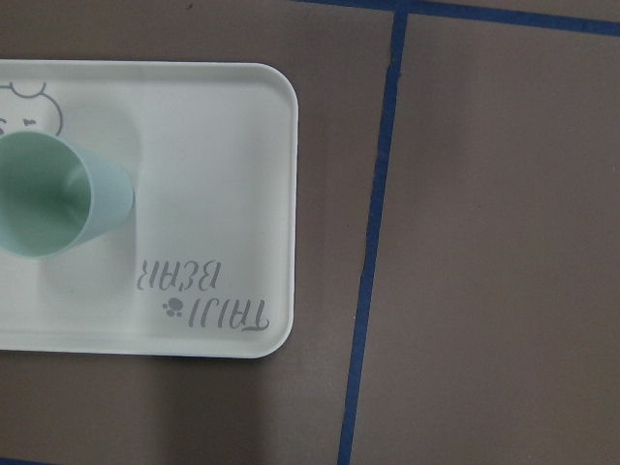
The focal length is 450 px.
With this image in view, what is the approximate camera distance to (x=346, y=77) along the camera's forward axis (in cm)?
33.8

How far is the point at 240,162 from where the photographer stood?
34.2cm

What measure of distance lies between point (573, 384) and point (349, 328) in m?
0.18

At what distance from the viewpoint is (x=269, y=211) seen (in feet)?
1.13

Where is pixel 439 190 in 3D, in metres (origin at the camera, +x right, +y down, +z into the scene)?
(0.098, -0.031, 0.344)

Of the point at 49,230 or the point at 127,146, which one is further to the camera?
the point at 127,146

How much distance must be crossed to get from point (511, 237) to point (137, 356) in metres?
0.31

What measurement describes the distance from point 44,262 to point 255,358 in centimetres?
18.3

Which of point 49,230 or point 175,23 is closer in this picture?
point 49,230

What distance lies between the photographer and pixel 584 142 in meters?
0.34

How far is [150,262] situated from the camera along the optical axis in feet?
1.15

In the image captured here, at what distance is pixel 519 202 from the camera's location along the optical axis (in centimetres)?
34.4

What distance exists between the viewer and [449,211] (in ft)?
1.13

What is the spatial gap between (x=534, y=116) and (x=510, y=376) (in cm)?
20.2

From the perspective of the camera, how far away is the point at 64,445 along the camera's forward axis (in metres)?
0.36

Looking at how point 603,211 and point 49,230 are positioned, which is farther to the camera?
point 603,211

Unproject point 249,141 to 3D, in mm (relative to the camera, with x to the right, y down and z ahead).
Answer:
(-47, -68, 341)

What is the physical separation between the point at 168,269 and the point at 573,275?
12.40 inches

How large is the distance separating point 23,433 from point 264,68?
13.79 inches

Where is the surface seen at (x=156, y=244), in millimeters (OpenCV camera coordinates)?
(-121, 11, 349)

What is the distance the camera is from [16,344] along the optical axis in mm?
350
